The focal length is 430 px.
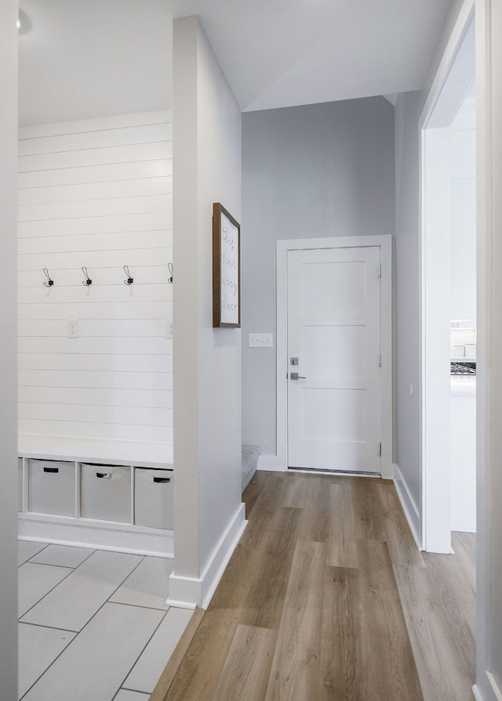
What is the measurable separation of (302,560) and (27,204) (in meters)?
2.90

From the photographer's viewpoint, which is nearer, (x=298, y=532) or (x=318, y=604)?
(x=318, y=604)

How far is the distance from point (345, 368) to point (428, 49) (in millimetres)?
2234

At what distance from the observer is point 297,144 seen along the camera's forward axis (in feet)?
12.1

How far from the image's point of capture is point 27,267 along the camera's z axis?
9.85 ft

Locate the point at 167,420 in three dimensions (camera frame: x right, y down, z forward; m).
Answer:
(-0.55, 0.46, 2.81)

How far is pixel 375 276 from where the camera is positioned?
3.55 meters

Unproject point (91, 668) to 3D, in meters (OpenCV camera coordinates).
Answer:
(-0.56, 1.12, 1.50)

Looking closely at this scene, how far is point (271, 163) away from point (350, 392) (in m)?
2.11

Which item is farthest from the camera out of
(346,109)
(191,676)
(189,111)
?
(346,109)

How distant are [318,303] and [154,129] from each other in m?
1.82

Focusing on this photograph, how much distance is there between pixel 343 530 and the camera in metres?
2.59

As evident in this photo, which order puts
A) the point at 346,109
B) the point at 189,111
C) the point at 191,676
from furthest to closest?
the point at 346,109 → the point at 189,111 → the point at 191,676

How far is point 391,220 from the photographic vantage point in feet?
11.5

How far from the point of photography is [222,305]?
2100mm

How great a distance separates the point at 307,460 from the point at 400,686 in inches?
90.9

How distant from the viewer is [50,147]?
296cm

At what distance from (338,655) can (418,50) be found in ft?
8.87

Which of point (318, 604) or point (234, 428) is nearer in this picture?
point (318, 604)

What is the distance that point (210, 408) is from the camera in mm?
2014

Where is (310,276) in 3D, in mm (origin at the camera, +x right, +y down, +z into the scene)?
(508, -633, 3674)

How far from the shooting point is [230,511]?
7.83 ft

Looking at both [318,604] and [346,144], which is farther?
[346,144]
